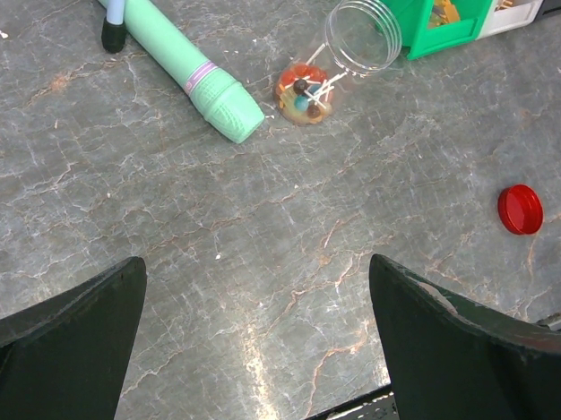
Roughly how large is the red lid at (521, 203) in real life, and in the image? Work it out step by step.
True size ≈ 6.2 cm
Endpoints: (521, 184), (521, 234)
Size in the image = 234 − 184 = 50 px
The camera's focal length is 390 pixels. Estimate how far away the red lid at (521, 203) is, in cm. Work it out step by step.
Depth = focal length × true size ÷ size in the image = 390 × 6.2 ÷ 50 = 48.4 cm
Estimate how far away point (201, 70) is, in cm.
33.0
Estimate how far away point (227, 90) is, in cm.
33.0
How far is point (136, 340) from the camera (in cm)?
31.1
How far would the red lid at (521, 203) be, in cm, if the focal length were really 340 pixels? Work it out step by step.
Depth = focal length × true size ÷ size in the image = 340 × 6.2 ÷ 50 = 42.2 cm
